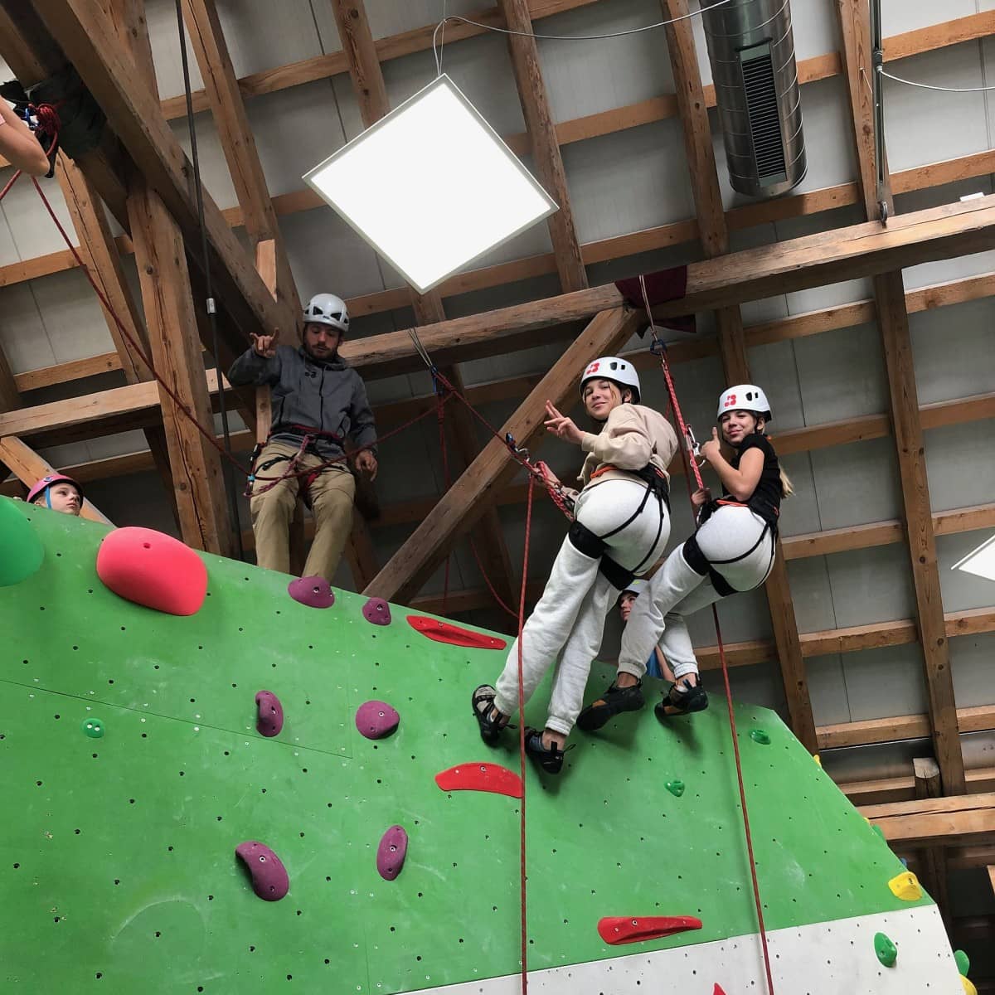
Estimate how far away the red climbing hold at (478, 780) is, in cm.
222.1
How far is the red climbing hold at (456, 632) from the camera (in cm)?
257.6
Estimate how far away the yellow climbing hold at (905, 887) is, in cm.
246.1
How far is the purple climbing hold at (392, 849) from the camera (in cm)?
191.9
